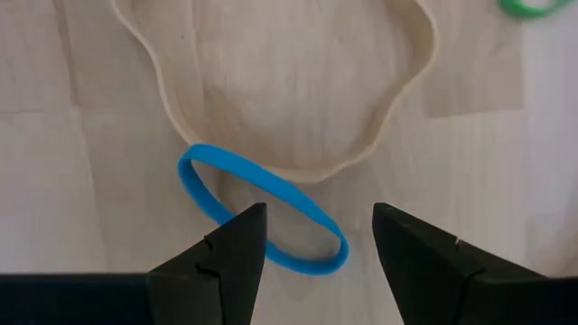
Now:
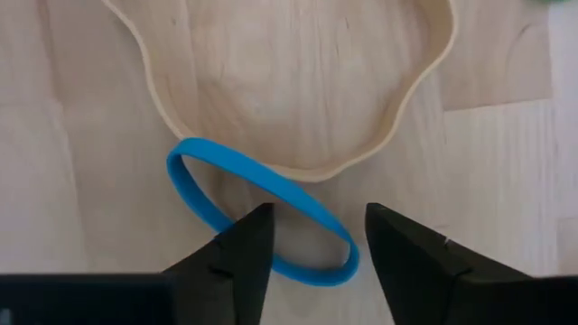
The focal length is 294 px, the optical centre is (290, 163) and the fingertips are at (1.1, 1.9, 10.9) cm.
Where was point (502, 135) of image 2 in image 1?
[480, 141]
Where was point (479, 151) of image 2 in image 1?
[458, 154]
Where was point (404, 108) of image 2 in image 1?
[390, 116]
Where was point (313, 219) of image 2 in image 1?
[308, 215]
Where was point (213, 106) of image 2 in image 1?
[218, 112]
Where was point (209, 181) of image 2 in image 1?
[215, 182]
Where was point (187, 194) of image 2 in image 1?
[195, 194]
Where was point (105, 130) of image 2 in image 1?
[120, 133]
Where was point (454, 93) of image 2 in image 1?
[436, 102]
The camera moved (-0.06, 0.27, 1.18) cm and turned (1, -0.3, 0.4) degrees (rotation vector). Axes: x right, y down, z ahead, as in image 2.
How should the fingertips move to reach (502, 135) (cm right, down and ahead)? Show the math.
Match in image 1: (480, 141)
Lens distortion: small
Without the rotation = (480, 141) rotated by (-1, 0.3, -0.4) degrees = (482, 145)
Shift in x = 482 − 502 = -20 px
Pixels from centre = 482 − 290 = 192 px
Depth = (focal length × move right − pixels from centre × move ahead) / shift = (294 × (-0.06) − 192 × 1.18) / (-20) = (-17.64 − 226.56) / (-20) = -244.2 / (-20) = 12.2 cm
Right of the camera = (x − centre x) × depth / focal length = (502 − 290) × 12.2 / 294 = 8.8 cm
Down from the camera = (y − centre y) × depth / focal length = (135 − 163) × 12.2 / 294 = -1.2 cm
Offset = (right, down, depth) − fingertips = (8.8, -1.2, 12.2) − (1.1, 1.9, 10.9) = (7.7, -3.1, 1.3) cm
If I closed now, would that point be between the fingertips? no
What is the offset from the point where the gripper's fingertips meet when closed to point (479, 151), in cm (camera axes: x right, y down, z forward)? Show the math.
Match in image 1: (458, 154)
Lens distortion: small
Without the rotation = (458, 154) rotated by (-1, 0.3, -0.4) degrees = (460, 158)
Shift in x = 460 − 479 = -19 px
Pixels from centre = 460 − 290 = 170 px
Depth = (focal length × move right − pixels from centre × move ahead) / shift = (294 × (-0.06) − 170 × 1.18) / (-19) = (-17.64 − 200.6) / (-19) = -218.24 / (-19) = 11.5 cm
Right of the camera = (x − centre x) × depth / focal length = (479 − 290) × 11.5 / 294 = 7.4 cm
Down from the camera = (y − centre y) × depth / focal length = (151 − 163) × 11.5 / 294 = -0.5 cm
Offset = (right, down, depth) − fingertips = (7.4, -0.5, 11.5) − (1.1, 1.9, 10.9) = (6.3, -2.4, 0.6) cm
If I closed now, would that point be between the fingertips? no
